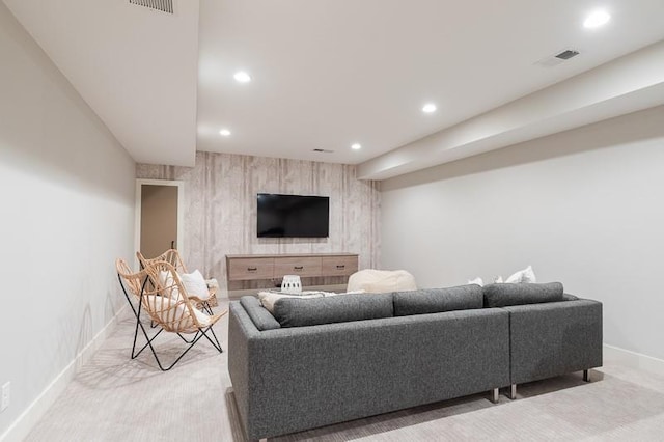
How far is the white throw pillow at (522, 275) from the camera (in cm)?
318.0
